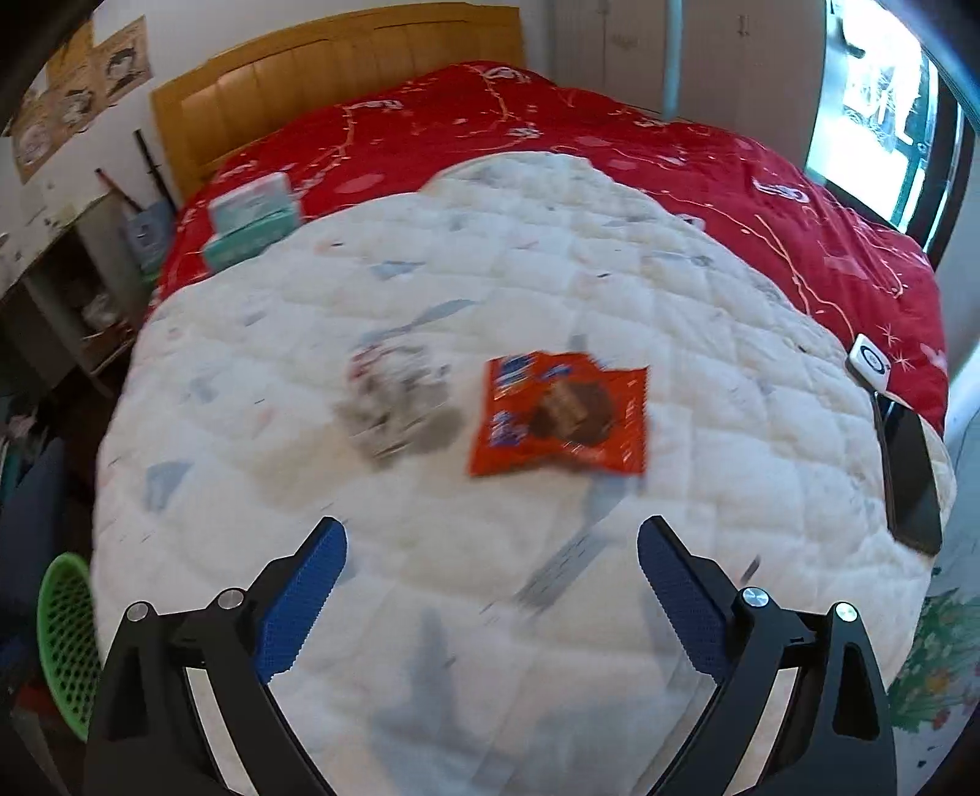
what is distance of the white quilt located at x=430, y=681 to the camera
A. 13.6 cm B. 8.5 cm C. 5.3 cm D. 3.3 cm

A

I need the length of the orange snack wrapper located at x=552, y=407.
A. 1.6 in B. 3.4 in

B

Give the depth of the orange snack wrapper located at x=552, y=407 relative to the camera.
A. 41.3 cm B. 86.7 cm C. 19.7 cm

C

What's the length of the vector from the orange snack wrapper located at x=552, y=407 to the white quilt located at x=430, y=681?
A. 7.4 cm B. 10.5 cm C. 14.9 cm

C

